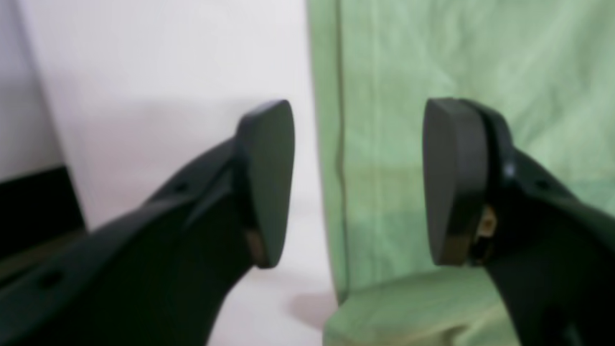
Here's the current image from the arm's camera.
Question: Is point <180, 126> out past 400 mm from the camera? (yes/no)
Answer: no

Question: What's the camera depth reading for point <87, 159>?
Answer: 338 mm

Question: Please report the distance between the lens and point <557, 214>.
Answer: 66 mm

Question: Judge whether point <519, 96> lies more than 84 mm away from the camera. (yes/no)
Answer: yes

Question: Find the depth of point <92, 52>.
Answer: 302 mm

